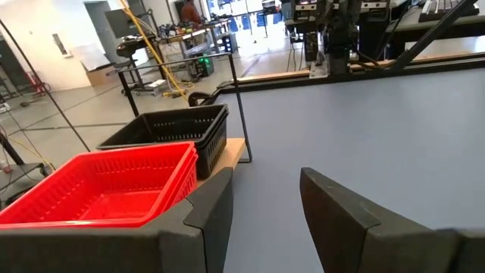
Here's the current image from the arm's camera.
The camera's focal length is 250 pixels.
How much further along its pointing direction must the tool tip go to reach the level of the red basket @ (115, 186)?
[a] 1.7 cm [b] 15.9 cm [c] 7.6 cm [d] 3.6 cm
[b] 15.9 cm

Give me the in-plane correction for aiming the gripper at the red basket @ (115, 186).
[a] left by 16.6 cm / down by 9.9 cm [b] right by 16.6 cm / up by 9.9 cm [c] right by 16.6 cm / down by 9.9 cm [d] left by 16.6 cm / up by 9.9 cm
[a] left by 16.6 cm / down by 9.9 cm

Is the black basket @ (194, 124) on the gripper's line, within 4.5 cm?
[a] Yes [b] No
[b] No

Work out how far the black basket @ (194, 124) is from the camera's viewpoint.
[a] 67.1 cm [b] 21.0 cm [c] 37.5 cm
[c] 37.5 cm

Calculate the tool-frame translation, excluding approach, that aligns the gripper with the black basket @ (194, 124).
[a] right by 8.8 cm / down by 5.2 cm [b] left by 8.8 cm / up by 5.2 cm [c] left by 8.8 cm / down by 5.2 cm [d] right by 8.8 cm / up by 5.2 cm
[c] left by 8.8 cm / down by 5.2 cm

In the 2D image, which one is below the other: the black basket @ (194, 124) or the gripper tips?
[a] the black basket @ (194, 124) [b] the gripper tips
[b] the gripper tips

